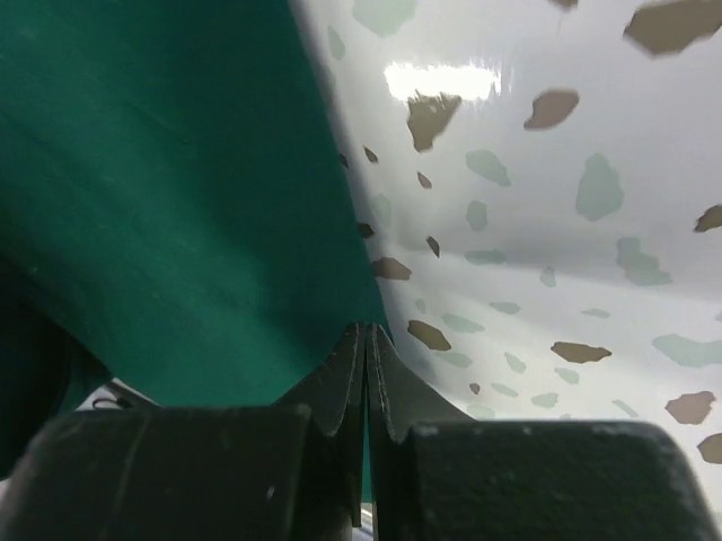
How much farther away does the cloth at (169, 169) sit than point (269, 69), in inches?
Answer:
~0.9 inches
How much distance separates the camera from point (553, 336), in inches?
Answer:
~6.3 inches
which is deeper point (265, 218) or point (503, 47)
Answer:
point (265, 218)
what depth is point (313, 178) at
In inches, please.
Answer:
~5.8 inches
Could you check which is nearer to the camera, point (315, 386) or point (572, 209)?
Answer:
point (315, 386)
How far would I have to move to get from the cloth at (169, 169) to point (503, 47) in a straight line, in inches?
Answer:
~4.3 inches
